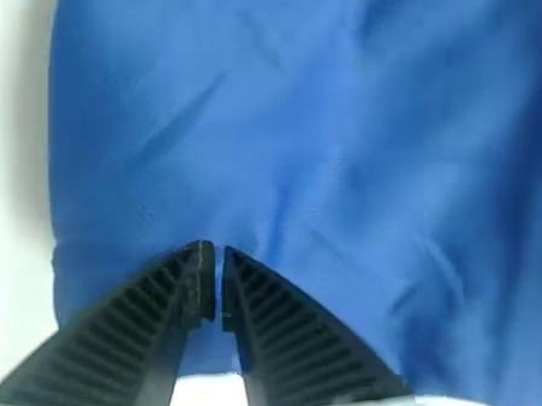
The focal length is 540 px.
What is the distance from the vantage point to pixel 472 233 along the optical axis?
0.158 metres

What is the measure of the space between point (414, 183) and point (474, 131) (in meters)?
0.022

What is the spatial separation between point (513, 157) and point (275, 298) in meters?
0.087

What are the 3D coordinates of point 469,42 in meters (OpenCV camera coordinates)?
(0.056, -0.046, 0.156)

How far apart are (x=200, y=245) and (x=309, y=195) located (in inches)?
1.47

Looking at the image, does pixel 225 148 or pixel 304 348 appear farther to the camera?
pixel 225 148

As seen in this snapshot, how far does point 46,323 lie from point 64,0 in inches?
4.45

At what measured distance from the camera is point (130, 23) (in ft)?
0.462

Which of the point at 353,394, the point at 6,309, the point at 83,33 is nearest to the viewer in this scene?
the point at 353,394

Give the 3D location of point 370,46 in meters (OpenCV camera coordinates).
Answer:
(0.028, -0.045, 0.155)

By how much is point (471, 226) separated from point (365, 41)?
2.38 inches

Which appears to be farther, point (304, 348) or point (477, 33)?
point (477, 33)

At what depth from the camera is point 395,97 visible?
157mm

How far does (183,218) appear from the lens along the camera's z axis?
0.471 feet

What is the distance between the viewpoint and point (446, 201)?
0.158m

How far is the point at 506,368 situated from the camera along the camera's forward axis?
0.513 ft

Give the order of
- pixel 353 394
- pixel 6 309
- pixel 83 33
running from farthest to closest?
pixel 6 309 → pixel 83 33 → pixel 353 394

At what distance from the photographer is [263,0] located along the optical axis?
147mm

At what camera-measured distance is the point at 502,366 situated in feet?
0.513

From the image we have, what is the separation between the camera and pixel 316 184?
0.154m

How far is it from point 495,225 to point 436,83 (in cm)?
4.4

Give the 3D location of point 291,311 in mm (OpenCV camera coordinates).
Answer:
(4, 22, 109)

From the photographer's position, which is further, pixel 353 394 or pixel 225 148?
pixel 225 148
